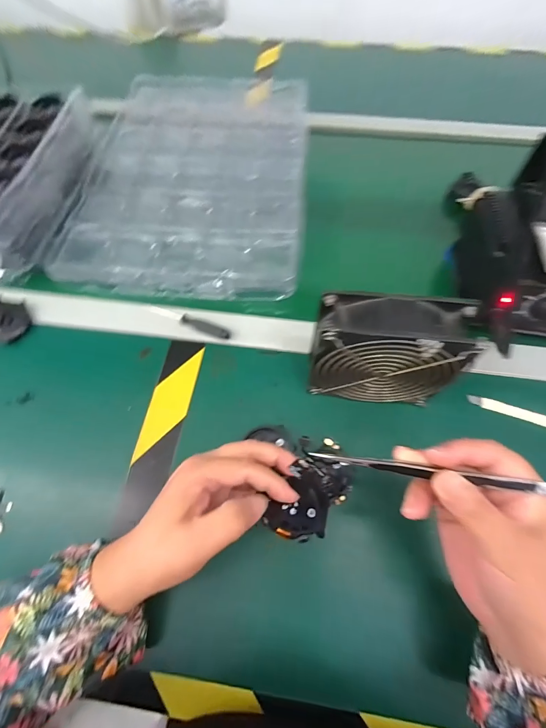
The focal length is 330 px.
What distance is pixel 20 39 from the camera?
24.00 inches

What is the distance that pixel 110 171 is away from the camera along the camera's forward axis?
50.2cm

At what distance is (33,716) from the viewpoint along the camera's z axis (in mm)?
202

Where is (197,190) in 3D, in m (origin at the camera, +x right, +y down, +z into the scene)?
(-0.109, -0.253, 0.479)

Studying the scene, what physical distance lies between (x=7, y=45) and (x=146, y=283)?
2.019ft

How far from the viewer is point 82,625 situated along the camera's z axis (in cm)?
19.8

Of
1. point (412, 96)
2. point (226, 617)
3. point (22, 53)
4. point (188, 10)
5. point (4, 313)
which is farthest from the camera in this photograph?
point (188, 10)

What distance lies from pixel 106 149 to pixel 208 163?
166mm

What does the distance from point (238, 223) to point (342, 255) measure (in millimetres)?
280

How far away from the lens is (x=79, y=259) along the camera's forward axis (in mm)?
445

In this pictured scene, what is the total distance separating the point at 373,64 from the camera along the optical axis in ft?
2.411

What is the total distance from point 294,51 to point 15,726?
1082 mm

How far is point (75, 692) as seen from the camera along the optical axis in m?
0.195

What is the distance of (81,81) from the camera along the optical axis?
719 mm

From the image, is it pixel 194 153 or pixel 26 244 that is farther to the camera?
pixel 194 153

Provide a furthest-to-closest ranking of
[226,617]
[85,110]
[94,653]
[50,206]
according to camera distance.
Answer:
[85,110] → [50,206] → [226,617] → [94,653]

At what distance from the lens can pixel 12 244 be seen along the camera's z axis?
38.5 centimetres

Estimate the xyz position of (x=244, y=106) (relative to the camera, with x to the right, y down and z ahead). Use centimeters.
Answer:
(-4.8, -43.9, 56.0)

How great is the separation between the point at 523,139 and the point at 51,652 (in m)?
0.589

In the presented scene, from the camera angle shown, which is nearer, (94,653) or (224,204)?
(94,653)

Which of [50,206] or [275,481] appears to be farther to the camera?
[50,206]

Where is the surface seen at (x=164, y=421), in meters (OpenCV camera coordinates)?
(-0.109, 0.058, 0.327)

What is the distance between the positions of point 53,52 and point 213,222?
1.974 feet
